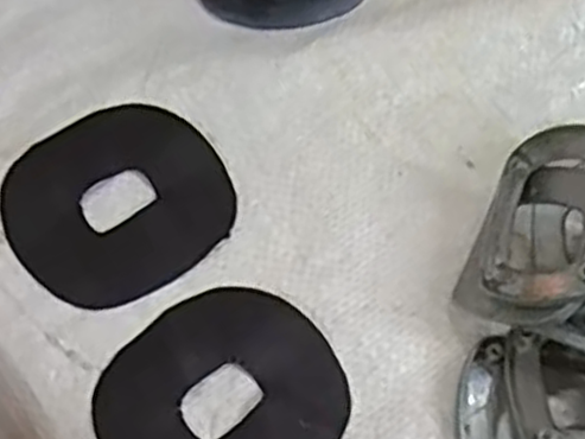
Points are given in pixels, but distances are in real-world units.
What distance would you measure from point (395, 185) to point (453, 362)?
0.247 feet

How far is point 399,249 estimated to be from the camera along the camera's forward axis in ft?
1.079

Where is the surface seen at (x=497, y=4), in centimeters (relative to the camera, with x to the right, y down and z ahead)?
(8.7, -9.1, 37.2)

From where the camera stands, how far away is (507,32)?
365 millimetres

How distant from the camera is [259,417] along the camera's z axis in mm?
294

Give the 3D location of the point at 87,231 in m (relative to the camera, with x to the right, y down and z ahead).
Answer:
(-0.076, 0.005, 0.331)

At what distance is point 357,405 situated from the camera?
299 millimetres

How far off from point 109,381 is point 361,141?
0.134m

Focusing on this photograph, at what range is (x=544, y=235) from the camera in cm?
30.1

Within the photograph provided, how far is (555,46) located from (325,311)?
150 millimetres

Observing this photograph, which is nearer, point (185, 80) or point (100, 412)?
point (100, 412)

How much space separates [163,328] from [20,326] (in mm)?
50

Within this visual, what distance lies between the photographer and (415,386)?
0.303 m

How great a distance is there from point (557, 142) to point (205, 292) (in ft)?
0.442

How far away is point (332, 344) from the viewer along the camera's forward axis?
30.9 centimetres

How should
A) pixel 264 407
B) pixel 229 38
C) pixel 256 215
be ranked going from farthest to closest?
pixel 229 38 → pixel 256 215 → pixel 264 407

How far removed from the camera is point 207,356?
12.03 inches

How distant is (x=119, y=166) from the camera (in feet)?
1.128

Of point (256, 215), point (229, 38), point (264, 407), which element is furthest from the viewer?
point (229, 38)

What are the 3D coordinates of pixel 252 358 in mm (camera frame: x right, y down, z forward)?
(-14, 49, 306)

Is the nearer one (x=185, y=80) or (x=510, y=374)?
(x=510, y=374)

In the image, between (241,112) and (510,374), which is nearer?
(510,374)

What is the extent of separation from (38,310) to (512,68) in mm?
209
